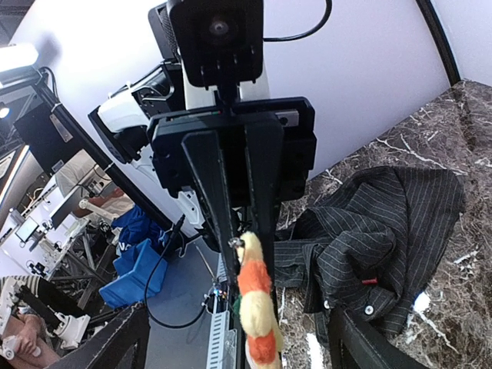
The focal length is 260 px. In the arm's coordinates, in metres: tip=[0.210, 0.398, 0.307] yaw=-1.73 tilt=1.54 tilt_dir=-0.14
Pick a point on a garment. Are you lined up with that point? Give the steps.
Garment: pixel (405, 215)
Where the gripper would land if it went straight down: below the image
Error right in the image ≈ 0.151 m
Error up in the image ≈ 0.241 m
Image right, in the arm's axes = (cos(yaw), sin(yaw)) = (cos(-1.73), sin(-1.73)) = (-0.159, -0.987)
Image up, in the arm's axes = (-sin(yaw), cos(yaw)) = (0.987, -0.159)
Move = error right × image right + error up × image up = 0.151 × (-0.159, -0.987) + 0.241 × (0.987, -0.159) = (0.214, -0.187) m
New position = tip + move = (0.210, 0.398) + (0.214, -0.187) = (0.424, 0.211) m
Distance to move = √(0.214² + (-0.187)²) = 0.284 m
Lined up (within 0.02 m)? 0.284 ≥ 0.02, so no
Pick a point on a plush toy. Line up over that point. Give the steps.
Plush toy: pixel (258, 322)
Where the gripper would land if it went straight down: below the image
Error right in the image ≈ 0.011 m
Error up in the image ≈ -0.009 m, after correcting for the viewing angle (in raw pixels, the point is above the landing spot)
Image right, in the arm's axes = (cos(yaw), sin(yaw)) = (cos(-1.73), sin(-1.73)) = (-0.159, -0.987)
Image up, in the arm's axes = (-sin(yaw), cos(yaw)) = (0.987, -0.159)
Move = error right × image right + error up × image up = 0.011 × (-0.159, -0.987) + (-0.009) × (0.987, -0.159) = (-0.011, -0.009) m
New position = tip + move = (0.210, 0.398) + (-0.011, -0.009) = (0.199, 0.389) m
Distance to move = √((-0.011)² + (-0.009)²) = 0.014 m
Lined up to begin with (within 0.02 m)? 0.014 < 0.02, so yes
